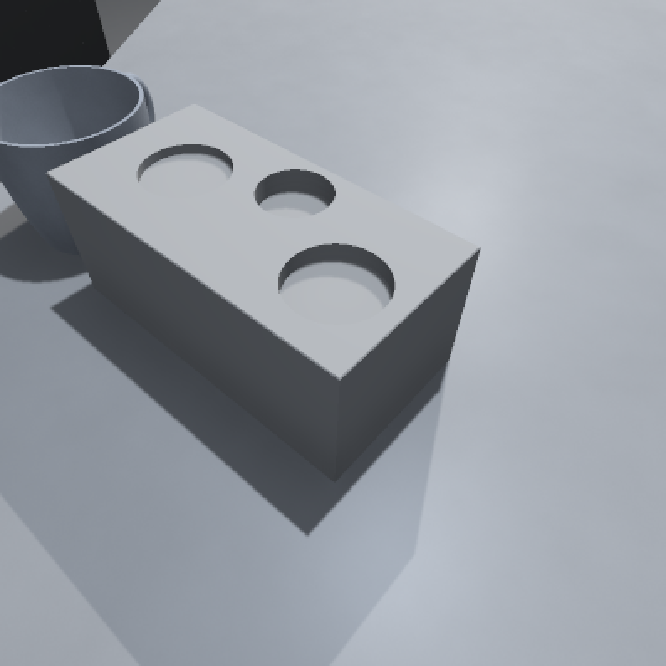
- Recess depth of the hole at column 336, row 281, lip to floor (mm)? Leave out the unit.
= 8
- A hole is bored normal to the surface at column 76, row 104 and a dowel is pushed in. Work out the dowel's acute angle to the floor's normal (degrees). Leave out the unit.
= 87
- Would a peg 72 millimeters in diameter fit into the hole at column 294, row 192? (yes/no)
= no
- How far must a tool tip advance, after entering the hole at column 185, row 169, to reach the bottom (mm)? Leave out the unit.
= 5
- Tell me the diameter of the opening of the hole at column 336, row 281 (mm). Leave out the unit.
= 44
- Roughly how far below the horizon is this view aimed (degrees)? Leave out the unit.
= 49
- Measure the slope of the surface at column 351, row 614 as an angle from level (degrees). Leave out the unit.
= 0
